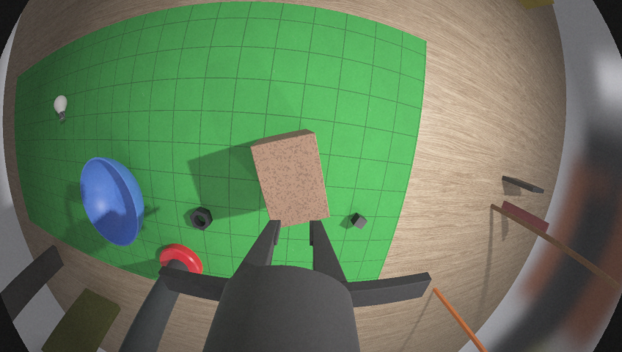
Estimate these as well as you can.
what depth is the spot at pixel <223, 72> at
The distance from the camera to the spot at pixel <223, 72> is 25.3 cm.
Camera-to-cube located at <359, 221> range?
The range from the camera to the cube located at <359, 221> is 32.4 cm.
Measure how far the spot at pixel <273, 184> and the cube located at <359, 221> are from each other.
The 3D distance between the spot at pixel <273, 184> and the cube located at <359, 221> comes to 17.3 cm.
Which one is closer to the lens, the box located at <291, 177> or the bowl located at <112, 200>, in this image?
Comparing how far the box located at <291, 177> and the bowl located at <112, 200> are from the camera, the nearer is the box.
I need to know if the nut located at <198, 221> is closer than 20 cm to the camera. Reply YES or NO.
NO.
